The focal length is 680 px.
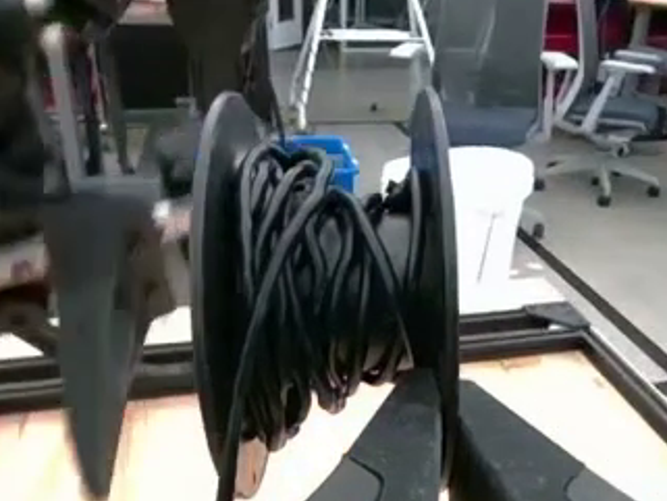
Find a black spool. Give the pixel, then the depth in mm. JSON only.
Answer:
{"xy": [316, 265], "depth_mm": 114}

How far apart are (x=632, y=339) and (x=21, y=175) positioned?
2.28 metres

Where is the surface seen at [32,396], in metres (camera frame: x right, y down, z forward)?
(-0.286, 0.140, 0.653)

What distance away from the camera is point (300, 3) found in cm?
465.9

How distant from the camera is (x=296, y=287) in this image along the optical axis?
0.373 ft

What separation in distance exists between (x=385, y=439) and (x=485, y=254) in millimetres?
1890

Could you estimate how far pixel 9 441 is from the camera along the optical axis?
0.61 meters

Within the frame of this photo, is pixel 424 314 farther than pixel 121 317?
No

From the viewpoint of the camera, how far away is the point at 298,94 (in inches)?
182.82

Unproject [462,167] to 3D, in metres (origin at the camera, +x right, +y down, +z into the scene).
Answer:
(0.367, -0.233, 1.898)

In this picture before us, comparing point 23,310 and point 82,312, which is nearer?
point 82,312

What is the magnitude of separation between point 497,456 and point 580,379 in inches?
26.35

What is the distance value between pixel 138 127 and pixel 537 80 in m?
1.84

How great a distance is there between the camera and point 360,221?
0.375ft

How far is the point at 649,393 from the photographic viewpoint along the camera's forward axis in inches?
25.07

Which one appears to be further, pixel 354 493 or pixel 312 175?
pixel 312 175

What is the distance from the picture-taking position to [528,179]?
1869 millimetres

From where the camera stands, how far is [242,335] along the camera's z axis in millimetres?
112
